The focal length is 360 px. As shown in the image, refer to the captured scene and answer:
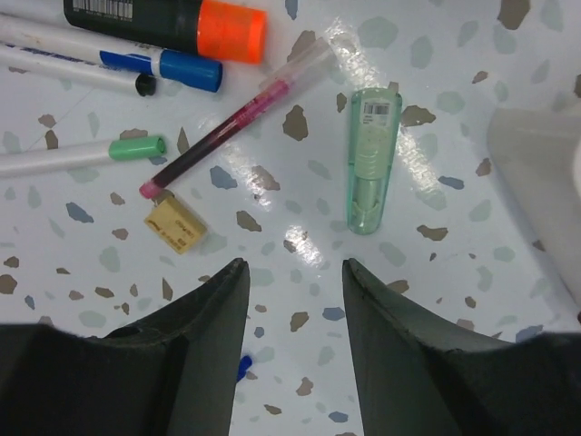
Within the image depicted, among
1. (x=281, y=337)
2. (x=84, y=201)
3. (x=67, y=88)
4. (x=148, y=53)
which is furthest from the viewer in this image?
(x=281, y=337)

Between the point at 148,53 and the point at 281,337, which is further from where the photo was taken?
the point at 281,337

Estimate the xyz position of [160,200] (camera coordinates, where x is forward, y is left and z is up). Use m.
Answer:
(0.230, 0.089, 0.015)

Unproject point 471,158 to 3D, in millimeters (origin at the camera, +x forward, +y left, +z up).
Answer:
(210, -103, 38)

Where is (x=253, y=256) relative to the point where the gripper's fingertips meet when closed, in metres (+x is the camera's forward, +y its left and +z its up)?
(0.092, 0.028, -0.004)

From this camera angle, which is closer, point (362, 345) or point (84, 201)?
point (362, 345)

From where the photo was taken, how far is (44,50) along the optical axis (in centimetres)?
19.9

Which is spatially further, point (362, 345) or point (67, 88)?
point (67, 88)

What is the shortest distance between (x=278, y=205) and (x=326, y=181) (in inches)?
1.34

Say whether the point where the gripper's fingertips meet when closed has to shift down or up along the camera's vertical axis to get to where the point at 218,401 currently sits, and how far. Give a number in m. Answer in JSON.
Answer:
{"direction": "down", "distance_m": 0.030}

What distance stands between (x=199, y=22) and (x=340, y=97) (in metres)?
0.08

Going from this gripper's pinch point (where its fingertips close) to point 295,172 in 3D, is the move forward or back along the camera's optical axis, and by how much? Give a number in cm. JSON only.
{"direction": "forward", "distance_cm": 7.0}

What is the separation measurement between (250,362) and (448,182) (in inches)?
7.45

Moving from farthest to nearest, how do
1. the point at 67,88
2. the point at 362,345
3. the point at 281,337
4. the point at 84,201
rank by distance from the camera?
the point at 281,337 → the point at 84,201 → the point at 67,88 → the point at 362,345

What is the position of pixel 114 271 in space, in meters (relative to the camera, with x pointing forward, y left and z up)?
(0.251, 0.129, -0.034)

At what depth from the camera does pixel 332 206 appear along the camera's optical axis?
22.5 cm

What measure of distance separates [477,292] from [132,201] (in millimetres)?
239

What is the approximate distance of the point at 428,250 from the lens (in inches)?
9.15

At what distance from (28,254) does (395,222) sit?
255mm

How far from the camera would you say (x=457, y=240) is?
0.23 metres

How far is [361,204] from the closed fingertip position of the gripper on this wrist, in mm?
78

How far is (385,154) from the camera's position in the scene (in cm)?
19.9

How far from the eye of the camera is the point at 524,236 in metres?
0.23

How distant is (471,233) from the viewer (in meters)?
0.23

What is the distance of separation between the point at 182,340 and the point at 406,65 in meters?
0.18

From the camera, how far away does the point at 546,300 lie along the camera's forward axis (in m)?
0.24

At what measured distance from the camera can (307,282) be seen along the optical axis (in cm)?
24.6
